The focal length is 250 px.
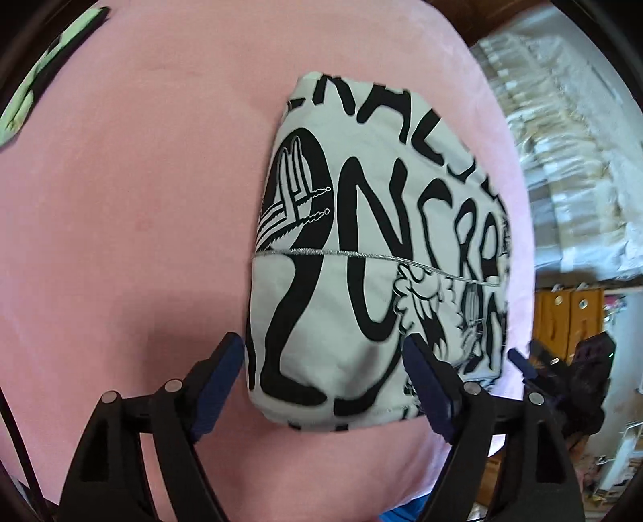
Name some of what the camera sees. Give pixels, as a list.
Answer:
- white frilled cover [563, 161]
- pink blanket [133, 201]
- folded white garment [378, 257]
- wooden cabinet [571, 317]

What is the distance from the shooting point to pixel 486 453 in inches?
1.55

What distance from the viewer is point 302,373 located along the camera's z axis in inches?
5.29
